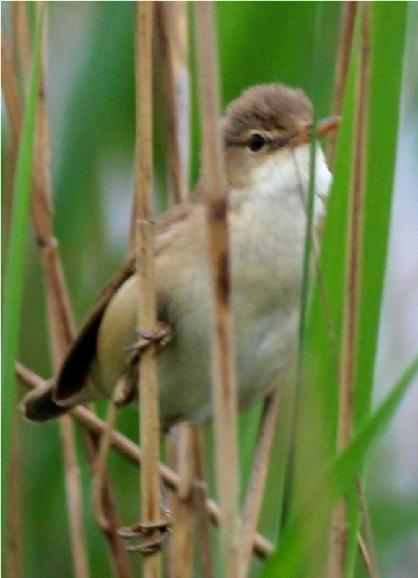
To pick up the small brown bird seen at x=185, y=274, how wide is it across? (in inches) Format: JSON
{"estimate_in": 1.4}
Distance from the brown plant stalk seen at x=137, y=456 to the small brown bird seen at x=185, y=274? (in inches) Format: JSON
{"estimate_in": 2.5}
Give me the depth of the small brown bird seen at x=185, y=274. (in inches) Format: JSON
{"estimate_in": 13.2}
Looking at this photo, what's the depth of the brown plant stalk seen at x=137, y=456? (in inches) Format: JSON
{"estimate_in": 14.9}
